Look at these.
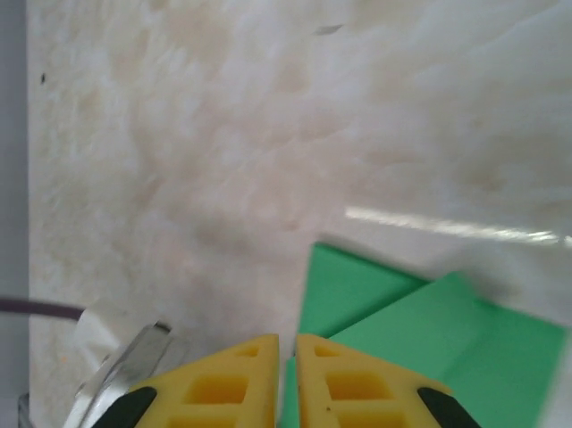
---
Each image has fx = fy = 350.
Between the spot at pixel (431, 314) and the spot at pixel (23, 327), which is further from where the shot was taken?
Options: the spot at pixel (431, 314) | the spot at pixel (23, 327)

the spot at pixel (23, 327)

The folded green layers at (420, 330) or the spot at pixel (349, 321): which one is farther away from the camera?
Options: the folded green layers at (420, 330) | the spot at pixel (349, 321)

the spot at pixel (349, 321)

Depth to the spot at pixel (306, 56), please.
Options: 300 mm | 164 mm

164 mm

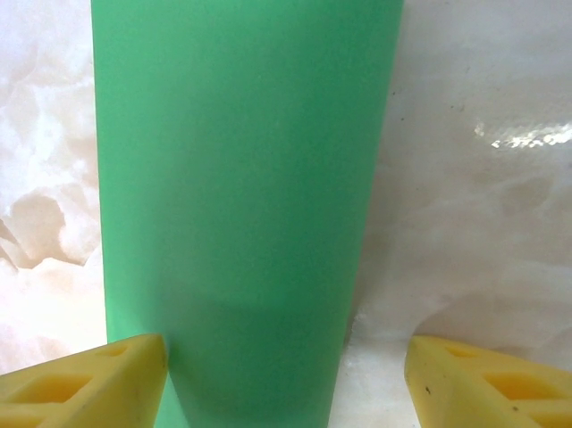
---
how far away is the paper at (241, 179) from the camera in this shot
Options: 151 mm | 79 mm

79 mm

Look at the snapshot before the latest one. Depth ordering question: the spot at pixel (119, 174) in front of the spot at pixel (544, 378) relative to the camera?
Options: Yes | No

No

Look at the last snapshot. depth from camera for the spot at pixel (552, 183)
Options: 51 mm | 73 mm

73 mm

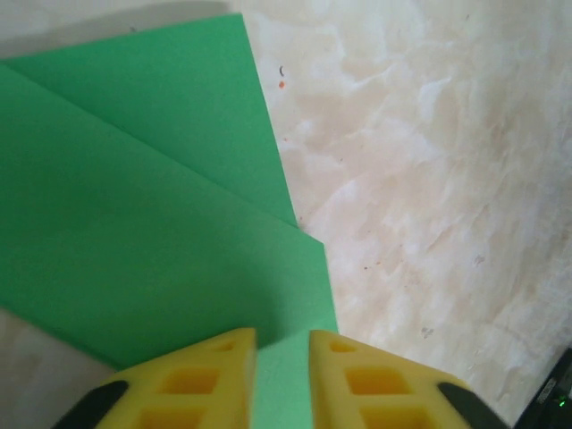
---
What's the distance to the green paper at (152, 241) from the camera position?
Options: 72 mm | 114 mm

72 mm

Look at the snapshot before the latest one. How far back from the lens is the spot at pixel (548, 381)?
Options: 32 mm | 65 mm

65 mm

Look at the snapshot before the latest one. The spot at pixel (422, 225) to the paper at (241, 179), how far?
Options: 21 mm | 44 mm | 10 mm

44 mm

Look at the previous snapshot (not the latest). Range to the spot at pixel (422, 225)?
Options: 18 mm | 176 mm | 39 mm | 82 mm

82 mm

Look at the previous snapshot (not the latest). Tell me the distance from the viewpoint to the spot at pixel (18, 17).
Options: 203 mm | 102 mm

102 mm

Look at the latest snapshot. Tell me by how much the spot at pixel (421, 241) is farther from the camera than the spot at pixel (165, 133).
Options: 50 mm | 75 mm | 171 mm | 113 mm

75 mm

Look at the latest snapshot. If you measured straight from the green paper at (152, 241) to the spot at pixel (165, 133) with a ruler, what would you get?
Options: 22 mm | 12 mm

22 mm

